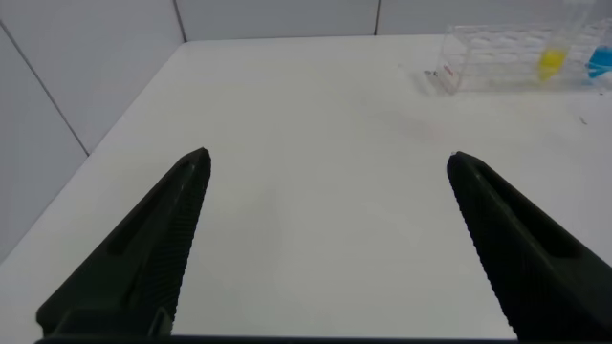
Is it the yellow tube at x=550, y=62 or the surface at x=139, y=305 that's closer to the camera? the surface at x=139, y=305
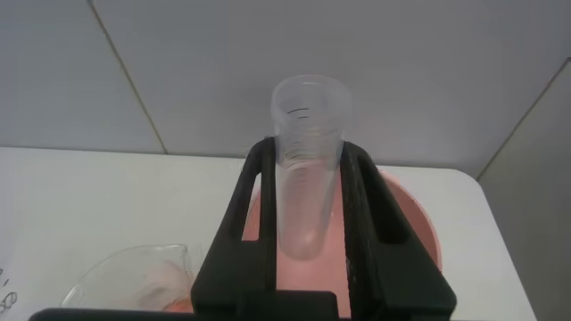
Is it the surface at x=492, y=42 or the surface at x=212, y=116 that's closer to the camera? the surface at x=492, y=42
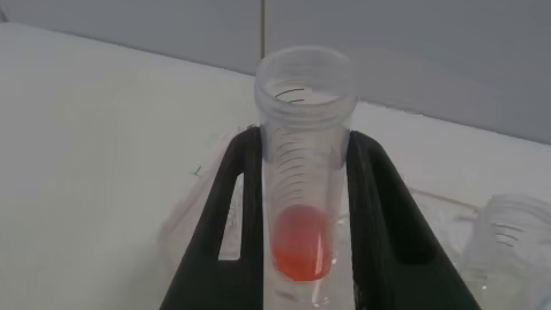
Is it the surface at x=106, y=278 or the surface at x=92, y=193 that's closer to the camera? the surface at x=106, y=278
